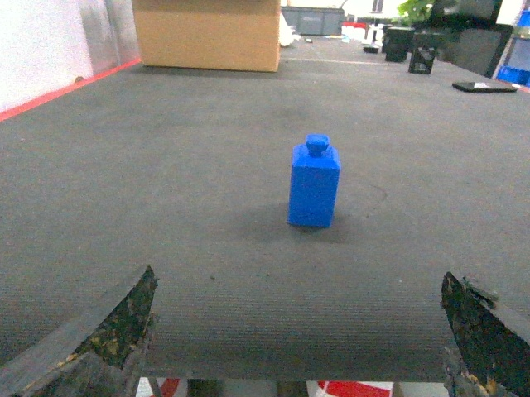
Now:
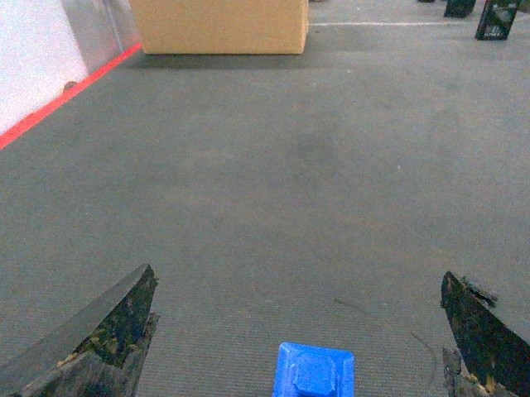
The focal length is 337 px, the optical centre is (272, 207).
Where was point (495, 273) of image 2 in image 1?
[421, 163]
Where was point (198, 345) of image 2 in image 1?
[227, 186]
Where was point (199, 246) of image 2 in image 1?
[217, 151]
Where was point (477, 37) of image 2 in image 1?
[409, 71]
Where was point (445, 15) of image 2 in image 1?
[386, 60]
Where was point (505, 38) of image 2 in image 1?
[429, 73]
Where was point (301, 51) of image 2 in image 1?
[275, 70]
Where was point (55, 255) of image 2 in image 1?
[104, 153]
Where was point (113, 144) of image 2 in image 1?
[132, 108]
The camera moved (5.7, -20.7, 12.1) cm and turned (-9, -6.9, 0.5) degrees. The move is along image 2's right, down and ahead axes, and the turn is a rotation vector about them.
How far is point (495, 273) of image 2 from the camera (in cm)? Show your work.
In image 1: (421, 163)
Lens distortion: small
With the camera's turn undone = (421, 163) rotated by (9, 6.9, -0.5) degrees = (478, 101)
Disparity in y = 101 - 273 = -172 px
Pixels from centre = 101 - 207 = -106 px
Depth = (focal length × move down - pixels from centre × move ahead) / disparity = (337 × (-20.7) - (-106) × 12.1) / (-172) = (-6975.9 - (-1282.6)) / (-172) = -5693.3 / (-172) = 33.1 cm
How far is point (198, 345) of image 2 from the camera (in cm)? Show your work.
In image 1: (227, 186)
Lens distortion: small
With the camera's turn undone = (227, 186) rotated by (9, 6.9, -0.5) degrees = (267, 132)
Disparity in y = 132 - 345 = -213 px
Pixels from centre = 132 - 207 = -75 px
Depth = (focal length × move down - pixels from centre × move ahead) / disparity = (337 × (-20.7) - (-75) × 12.1) / (-213) = (-6975.9 - (-907.5)) / (-213) = -6068.4 / (-213) = 28.5 cm
